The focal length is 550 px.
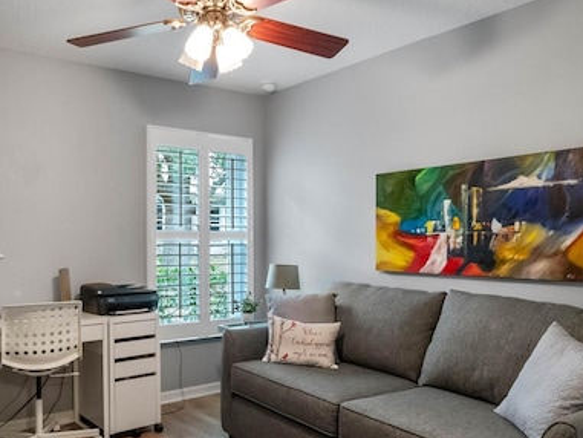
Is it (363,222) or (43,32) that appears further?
(363,222)

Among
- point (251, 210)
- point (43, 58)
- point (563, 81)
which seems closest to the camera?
point (563, 81)

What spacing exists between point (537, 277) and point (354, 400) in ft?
3.83

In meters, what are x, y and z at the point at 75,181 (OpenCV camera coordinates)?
(-1.55, -0.27, 3.80)

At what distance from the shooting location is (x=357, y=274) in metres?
4.07

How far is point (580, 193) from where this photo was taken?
2.92m

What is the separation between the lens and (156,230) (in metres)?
4.18

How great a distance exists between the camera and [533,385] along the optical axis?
7.80 feet

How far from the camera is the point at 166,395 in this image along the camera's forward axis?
4.21 metres

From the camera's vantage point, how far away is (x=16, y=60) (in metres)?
3.54

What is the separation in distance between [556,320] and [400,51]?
6.56ft

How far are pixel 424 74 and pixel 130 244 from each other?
237 cm

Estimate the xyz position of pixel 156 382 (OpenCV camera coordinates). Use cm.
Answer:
(-91, 110, 362)

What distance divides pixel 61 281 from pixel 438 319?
7.96 feet

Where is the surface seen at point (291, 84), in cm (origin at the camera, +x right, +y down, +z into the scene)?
(-2, -110, 462)

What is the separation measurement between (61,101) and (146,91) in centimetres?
68

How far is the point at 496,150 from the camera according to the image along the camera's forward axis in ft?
10.9

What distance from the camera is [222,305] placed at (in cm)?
460

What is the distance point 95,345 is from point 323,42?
2386 mm

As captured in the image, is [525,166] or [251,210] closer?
[525,166]

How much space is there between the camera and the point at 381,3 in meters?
3.09

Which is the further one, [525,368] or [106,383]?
[106,383]

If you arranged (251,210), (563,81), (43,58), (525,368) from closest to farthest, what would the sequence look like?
1. (525,368)
2. (563,81)
3. (43,58)
4. (251,210)
